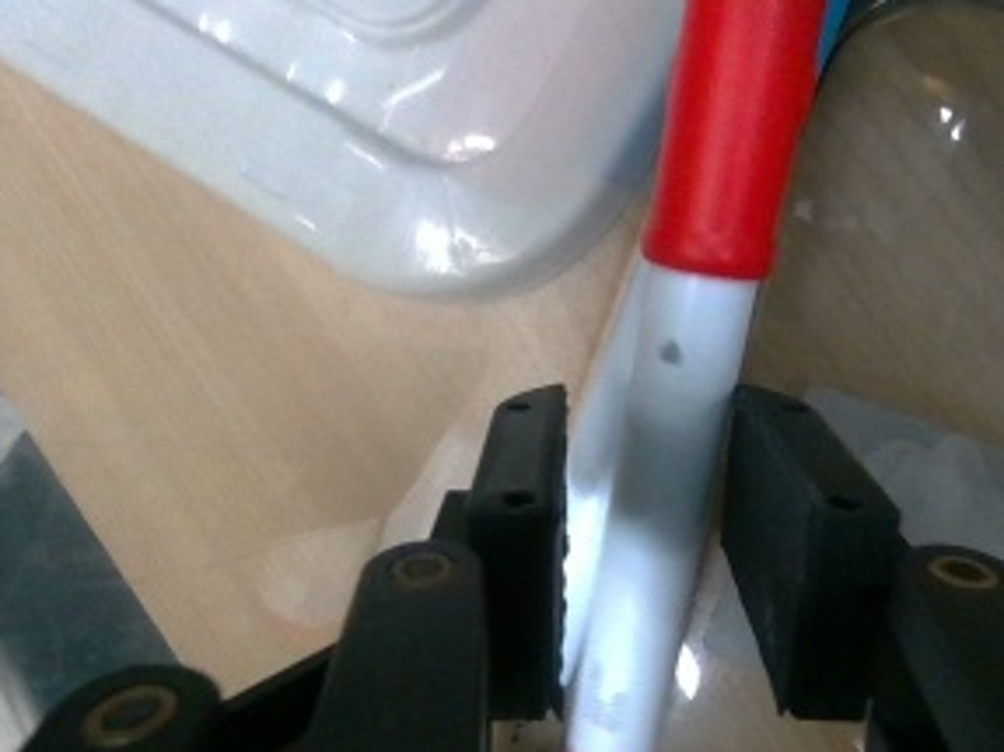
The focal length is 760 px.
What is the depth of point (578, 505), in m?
0.112
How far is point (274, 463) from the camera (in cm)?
15.7
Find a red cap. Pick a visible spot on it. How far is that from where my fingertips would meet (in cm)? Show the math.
Where the fingertips would meet: at (632, 463), depth ≈ 11.2 cm
Red cap: at (746, 68), depth ≈ 8.0 cm
Forward = object depth − fingertip depth = 8.0 − 11.2 = -3.2 cm
Right of the fingertips ≈ 1.0 cm
Down from the fingertips ≈ -4.3 cm
Straight-line distance = √(forward² + right² + down²) = √((-3.2)² + 1.0² + (-4.3)²) = 5.5 cm
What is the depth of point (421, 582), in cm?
6.9
